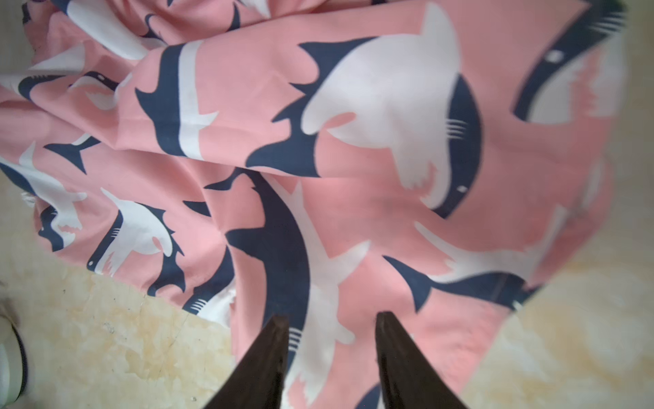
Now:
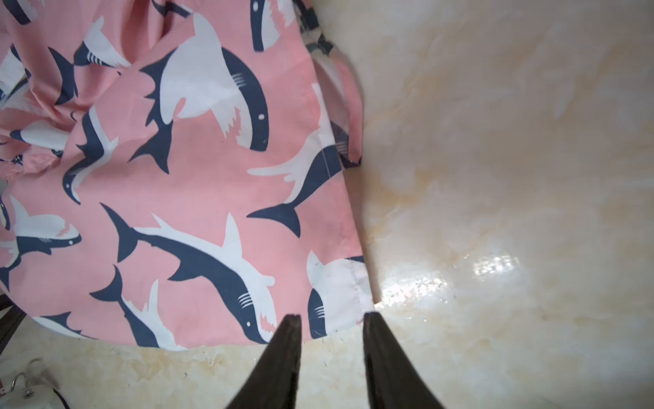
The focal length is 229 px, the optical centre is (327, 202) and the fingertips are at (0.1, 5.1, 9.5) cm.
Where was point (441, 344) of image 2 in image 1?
out of view
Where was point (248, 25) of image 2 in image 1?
[523, 73]
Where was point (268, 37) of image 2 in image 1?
[547, 110]
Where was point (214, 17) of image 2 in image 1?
[465, 25]
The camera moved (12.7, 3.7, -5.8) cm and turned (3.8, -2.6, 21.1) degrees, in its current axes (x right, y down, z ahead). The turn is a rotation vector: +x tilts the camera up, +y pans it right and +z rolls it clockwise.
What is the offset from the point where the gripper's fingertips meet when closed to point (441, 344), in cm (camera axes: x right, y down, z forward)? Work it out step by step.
Same point in image 1: out of view, so can't triangulate
Estimated depth ≈ 17.4 cm
Right of the camera ≈ 8.6 cm
Down from the camera ≈ 10.1 cm
Offset = (right, down, depth) − fingertips = (8.6, 10.1, 17.4) − (0.1, 5.1, 9.5) = (8.5, 5.0, 7.9) cm
Between the fingers? no
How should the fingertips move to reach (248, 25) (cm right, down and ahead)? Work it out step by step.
Same point in image 1: (523, 73)
Lens distortion: small
Without the rotation = (523, 73) rotated by (-3.8, 2.6, -21.1) degrees = (475, 26)
Disparity in x = 475 − 248 = 227 px
Pixels from centre = 475 − 327 = 148 px
Depth = (focal length × move right − pixels from centre × move ahead) ÷ disparity = (229 × 12.7 − 148 × (-5.8)) ÷ 227 = (2908.3 − (-858.4)) ÷ 227 = 3766.7 ÷ 227 = 16.6 cm
Right of the camera ≈ -5.8 cm
Down from the camera ≈ -11.9 cm
Offset = (right, down, depth) − fingertips = (-5.8, -11.9, 16.6) − (0.1, 5.1, 9.5) = (-5.9, -17.0, 7.1) cm
Between the fingers? no
